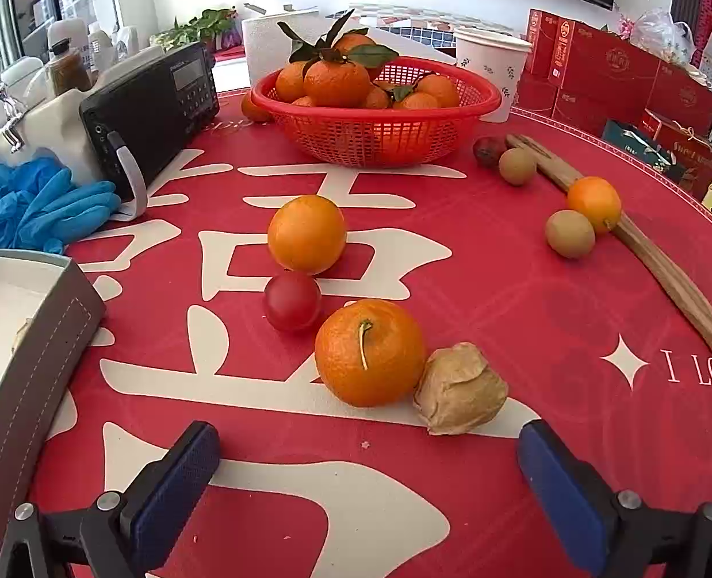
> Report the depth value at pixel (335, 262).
About 15.1 centimeters
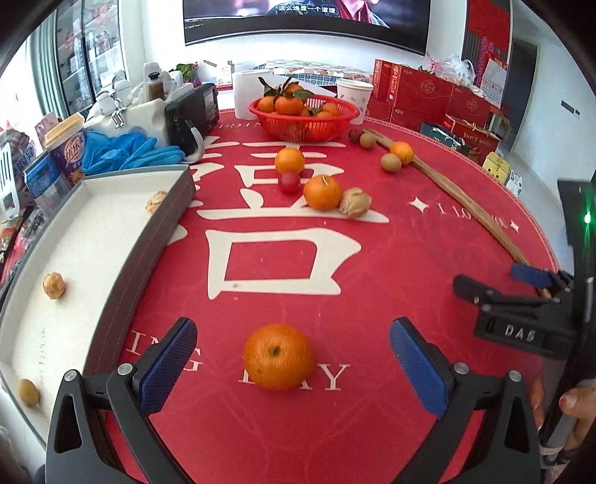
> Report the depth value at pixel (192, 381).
About 11.8 centimeters
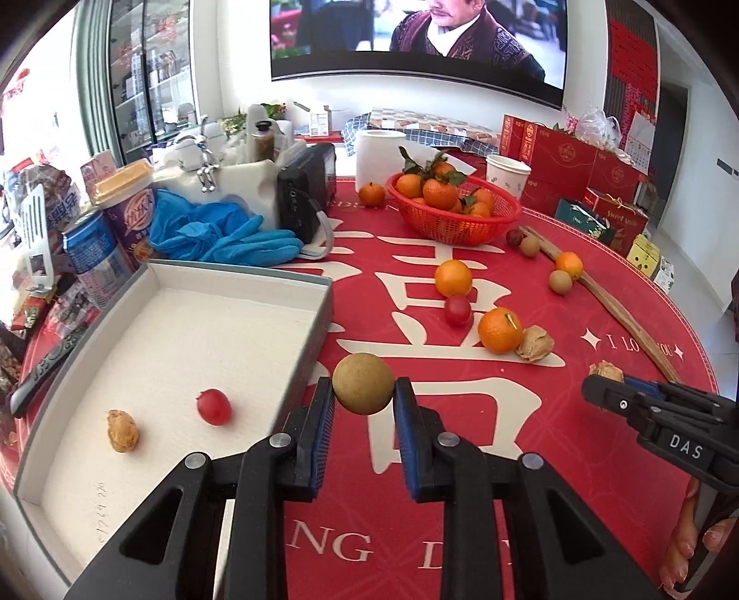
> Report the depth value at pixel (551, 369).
About 18.8 centimeters
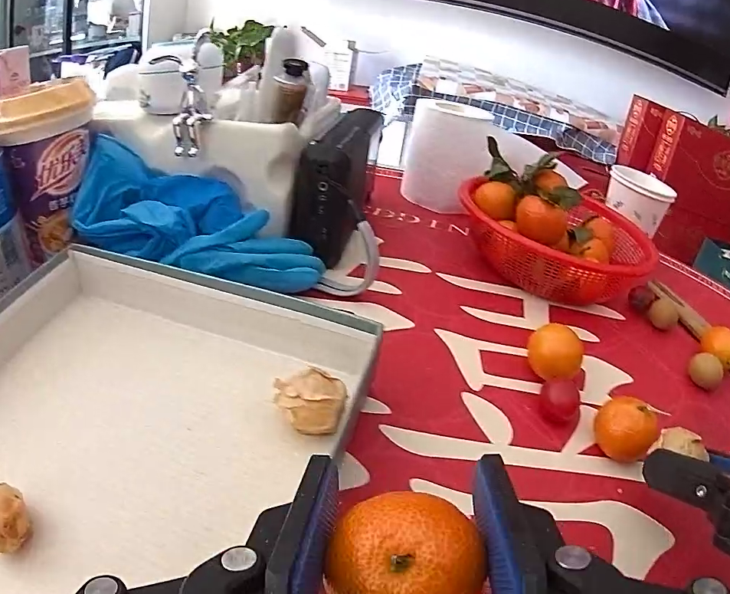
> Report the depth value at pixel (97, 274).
About 25.9 centimeters
